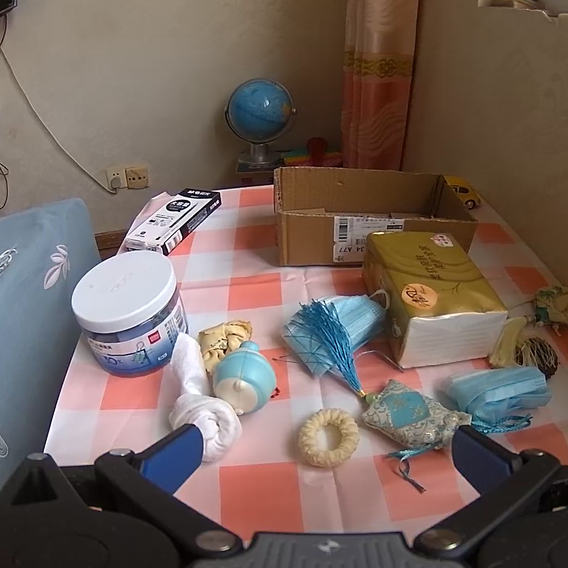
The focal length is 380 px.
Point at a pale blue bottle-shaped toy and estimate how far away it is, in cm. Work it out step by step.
Pixel: (242, 376)
Edge pixels: (225, 356), (263, 405)
Span in the image = √((263 - 225)² + (405 - 356)²) = 62 px
Actual span ≈ 4.4 cm
Distance from the camera = focal length × actual span / span in the image = 380 × 4.4 / 62 = 27.0 cm
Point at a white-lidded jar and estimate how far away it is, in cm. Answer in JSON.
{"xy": [128, 309], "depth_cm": 27.0}
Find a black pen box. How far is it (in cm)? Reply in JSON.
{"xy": [185, 211], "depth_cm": 47.7}
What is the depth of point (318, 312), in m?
0.32
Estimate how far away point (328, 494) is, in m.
0.24
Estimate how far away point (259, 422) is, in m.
0.28
